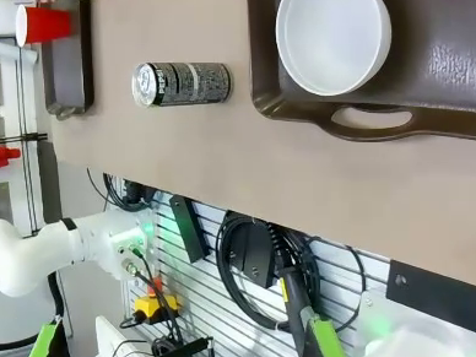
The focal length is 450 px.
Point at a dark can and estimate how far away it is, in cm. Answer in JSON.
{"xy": [162, 84], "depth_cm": 47.6}
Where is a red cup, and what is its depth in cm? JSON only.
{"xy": [39, 26], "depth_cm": 84.8}
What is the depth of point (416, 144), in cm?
34.7
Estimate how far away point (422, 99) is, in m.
0.329
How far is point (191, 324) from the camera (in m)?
1.016
